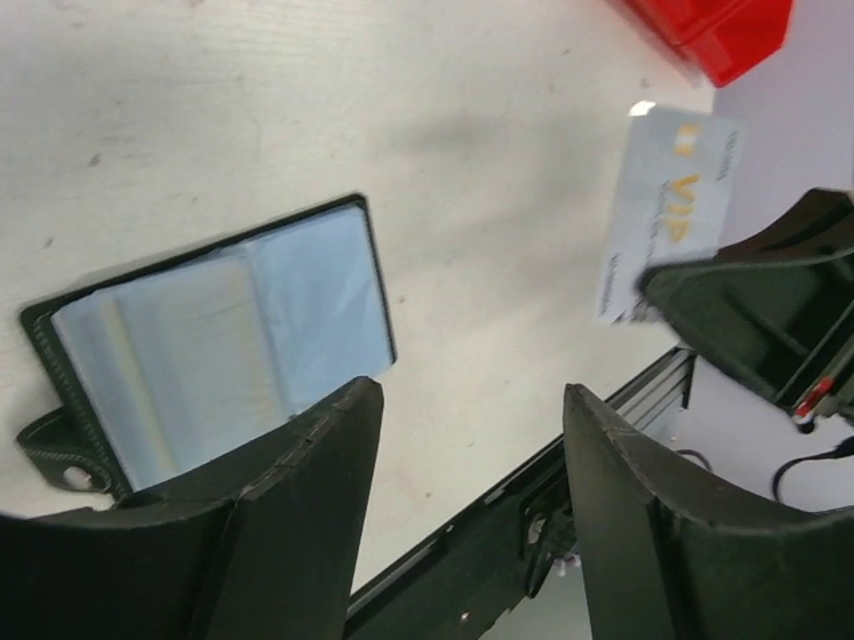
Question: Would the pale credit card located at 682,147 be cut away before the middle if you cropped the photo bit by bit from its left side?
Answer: no

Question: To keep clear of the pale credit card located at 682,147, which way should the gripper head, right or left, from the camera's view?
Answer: left

